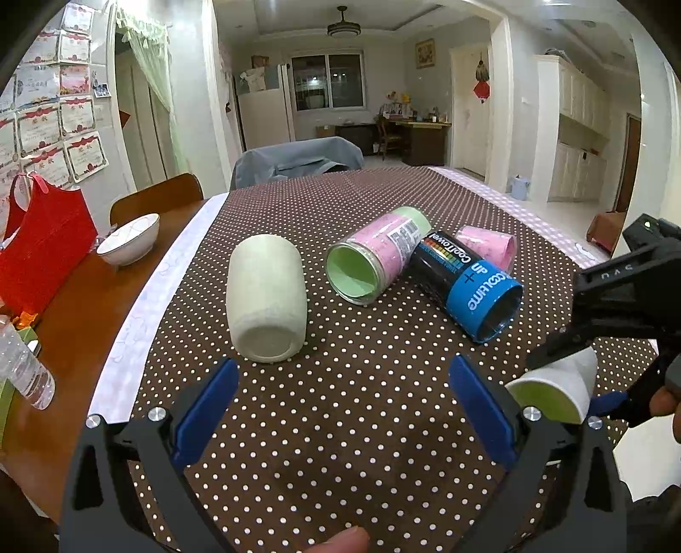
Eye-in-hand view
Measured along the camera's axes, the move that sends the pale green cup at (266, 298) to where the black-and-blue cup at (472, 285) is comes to 16.6 cm right, 1.0 cm up and 0.5 cm forward.
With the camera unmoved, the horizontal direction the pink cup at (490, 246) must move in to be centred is left.
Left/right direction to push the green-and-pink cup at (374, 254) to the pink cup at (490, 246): right.
